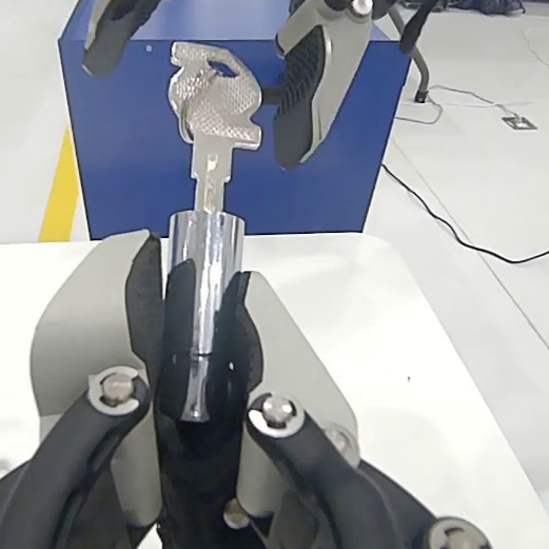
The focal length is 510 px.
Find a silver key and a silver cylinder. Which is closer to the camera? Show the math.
Silver key: at (212, 102), depth ≈ 14.4 cm
Silver cylinder: at (208, 238), depth ≈ 11.9 cm
Comparison: 11.9 < 14.4
Closer to the camera: silver cylinder
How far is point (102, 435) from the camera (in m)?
0.081
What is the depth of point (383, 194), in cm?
189.7
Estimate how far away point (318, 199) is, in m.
0.706
